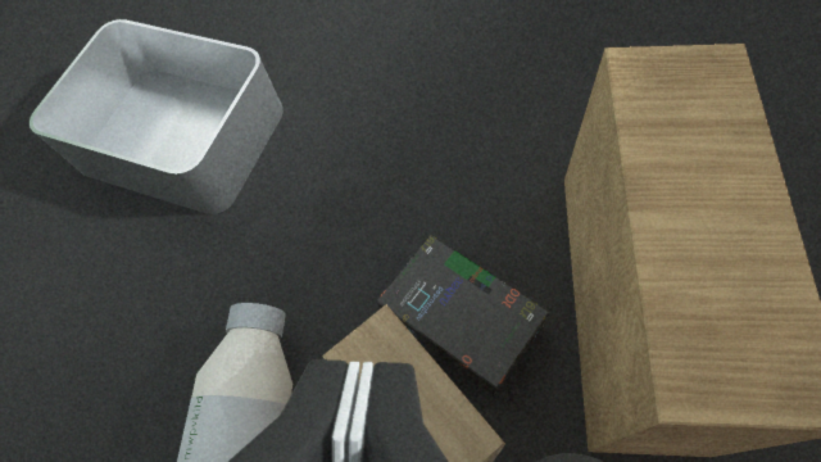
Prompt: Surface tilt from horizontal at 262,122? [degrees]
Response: Approximately 90 deg.

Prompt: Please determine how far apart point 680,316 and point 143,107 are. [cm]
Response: Approximately 38.6 cm.

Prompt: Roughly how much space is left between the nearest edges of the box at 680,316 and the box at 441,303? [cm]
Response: Approximately 1.8 cm.

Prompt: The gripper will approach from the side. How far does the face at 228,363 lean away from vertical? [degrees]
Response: Approximately 65 deg.

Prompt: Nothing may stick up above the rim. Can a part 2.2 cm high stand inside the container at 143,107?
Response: Yes.

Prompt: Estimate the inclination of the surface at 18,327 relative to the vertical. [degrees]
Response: Approximately 90 deg.

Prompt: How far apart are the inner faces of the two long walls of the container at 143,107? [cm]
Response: Approximately 9.7 cm.

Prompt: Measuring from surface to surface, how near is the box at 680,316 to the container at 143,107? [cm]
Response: Approximately 20.3 cm.

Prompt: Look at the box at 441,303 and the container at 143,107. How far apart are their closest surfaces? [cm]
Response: Approximately 13.0 cm.

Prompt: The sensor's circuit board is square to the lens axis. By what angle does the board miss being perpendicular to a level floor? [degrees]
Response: Approximately 63 deg.

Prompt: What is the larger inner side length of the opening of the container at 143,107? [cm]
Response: Approximately 12.3 cm.

